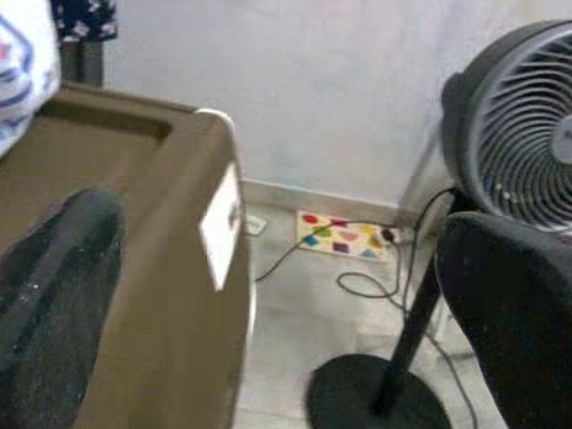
Of the spot at pixel (318,250) and the spot at pixel (461,196), the one in front from the camera's view is the spot at pixel (461,196).
Seen from the camera, the spot at pixel (477,148) lies at a depth of 58.1 cm.
Seen from the camera, the spot at pixel (32,296) lies at a depth of 6.1 cm.
